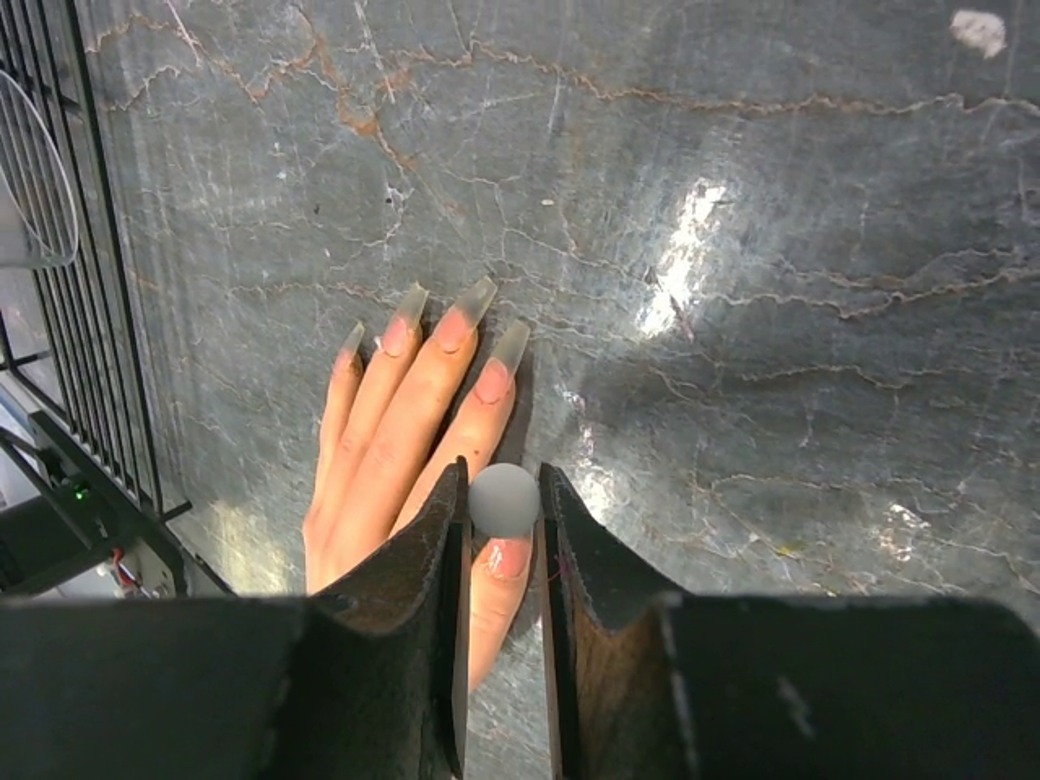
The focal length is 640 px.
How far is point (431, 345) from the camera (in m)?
0.17
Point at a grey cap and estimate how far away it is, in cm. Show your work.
Pixel: (504, 491)
Edge pixels: (504, 463), (504, 537)
Size in the image = 537 − 463 = 74 px
True size ≈ 1.5 cm
Distance = focal length × true size / size in the image = 640 × 1.5 / 74 = 13.0 cm
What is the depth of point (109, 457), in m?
0.38
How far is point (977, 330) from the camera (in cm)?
10.5
